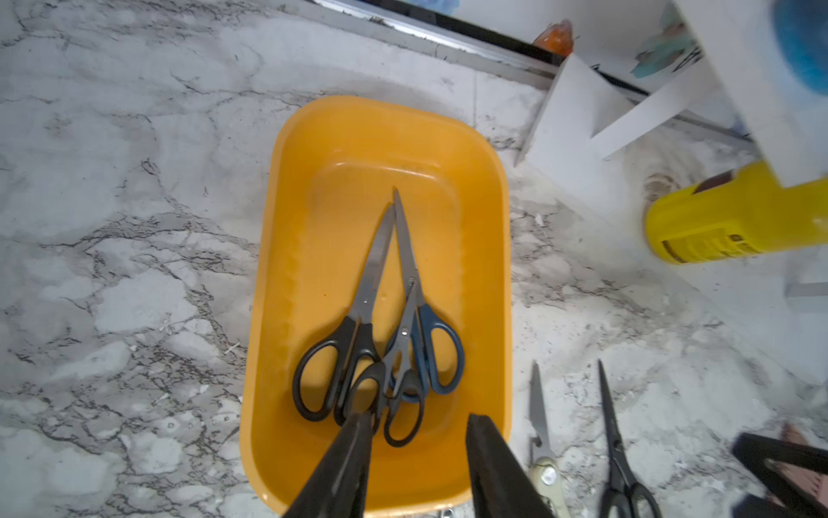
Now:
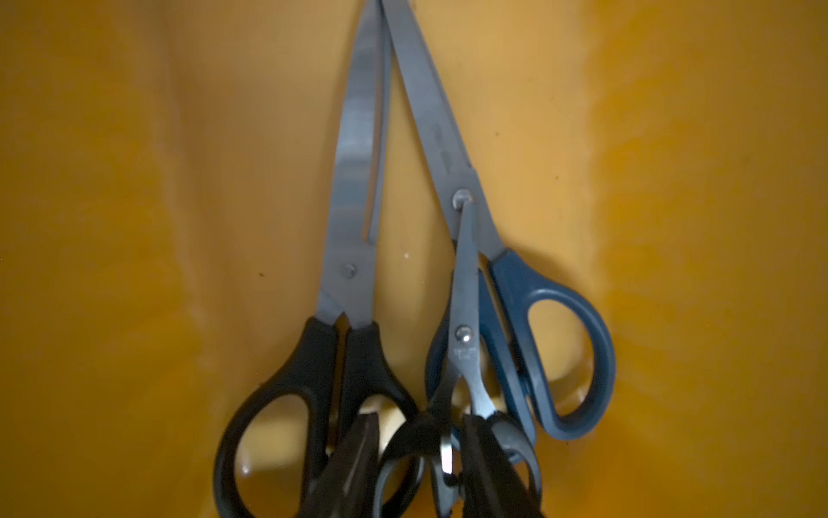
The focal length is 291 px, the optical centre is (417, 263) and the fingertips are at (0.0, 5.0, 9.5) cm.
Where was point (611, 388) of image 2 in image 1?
[462, 372]
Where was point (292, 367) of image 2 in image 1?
[335, 334]
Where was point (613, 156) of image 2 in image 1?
[469, 275]
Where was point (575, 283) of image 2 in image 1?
[451, 323]
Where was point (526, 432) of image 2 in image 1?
[424, 387]
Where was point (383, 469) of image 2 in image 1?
[361, 381]
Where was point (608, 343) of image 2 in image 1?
[462, 352]
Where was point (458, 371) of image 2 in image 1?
[399, 346]
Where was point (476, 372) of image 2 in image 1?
[406, 349]
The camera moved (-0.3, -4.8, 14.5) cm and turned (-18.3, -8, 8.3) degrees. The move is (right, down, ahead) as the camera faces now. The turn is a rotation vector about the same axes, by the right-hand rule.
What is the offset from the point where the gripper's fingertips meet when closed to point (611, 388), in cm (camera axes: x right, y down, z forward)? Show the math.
Match in image 1: (462, 372)
Lens distortion: small
Corrected for the turn = (462, 372) rotated by (18.3, 8, -8.3) degrees = (509, 266)
Parallax in y = 266 - 388 = -122 px
Pixels from centre = 266 - 263 = 3 px
Depth = (focal length * move down - pixels from centre * move ahead) / parallax = (291 * (-4.8) - 3 * 14.5) / (-122) = (-1396.8 - 43.5) / (-122) = -1440.3 / (-122) = 11.8 cm
Right of the camera ≈ 7.8 cm
Down from the camera ≈ 4.7 cm
Offset = (right, down, depth) - fingertips = (7.8, 4.7, 11.8) - (0.0, 5.0, 9.5) = (7.8, -0.3, 2.3) cm
Between the fingers? no
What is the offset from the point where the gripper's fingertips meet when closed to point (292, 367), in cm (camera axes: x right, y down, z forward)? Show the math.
Match in image 1: (335, 334)
Lens distortion: small
Corrected for the turn = (335, 334) rotated by (18.3, 8, -8.3) degrees = (383, 247)
Parallax in y = 247 - 367 = -120 px
Pixels from centre = 247 - 263 = -16 px
Depth = (focal length * move down - pixels from centre * move ahead) / parallax = (291 * (-4.8) - (-16) * 14.5) / (-120) = (-1396.8 - (-232)) / (-120) = -1164.8 / (-120) = 9.7 cm
Right of the camera ≈ -4.2 cm
Down from the camera ≈ 3.2 cm
Offset = (right, down, depth) - fingertips = (-4.2, 3.2, 9.7) - (0.0, 5.0, 9.5) = (-4.2, -1.8, 0.2) cm
Between the fingers? maybe
